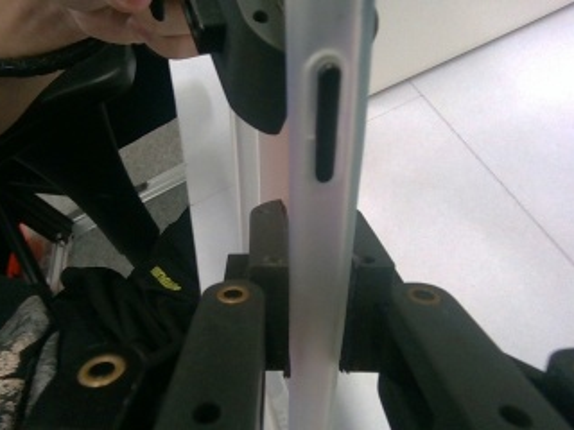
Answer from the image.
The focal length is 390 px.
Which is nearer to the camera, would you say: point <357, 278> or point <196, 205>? Point <357, 278>.
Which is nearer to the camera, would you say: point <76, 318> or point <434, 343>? Point <434, 343>.
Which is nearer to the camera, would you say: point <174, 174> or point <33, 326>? Point <33, 326>.
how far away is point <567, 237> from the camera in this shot 0.21 metres.
